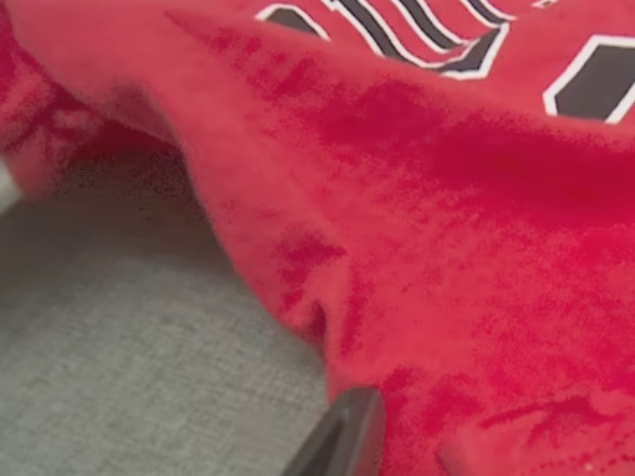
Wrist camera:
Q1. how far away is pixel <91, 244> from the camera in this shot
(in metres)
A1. 0.156 m

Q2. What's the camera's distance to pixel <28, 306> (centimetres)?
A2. 14.6 cm

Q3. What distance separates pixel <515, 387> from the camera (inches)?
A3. 4.1 in

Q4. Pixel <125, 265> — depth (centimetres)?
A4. 14.9 cm

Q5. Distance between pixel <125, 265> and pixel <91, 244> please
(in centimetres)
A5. 1.0 cm

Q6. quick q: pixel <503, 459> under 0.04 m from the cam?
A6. No

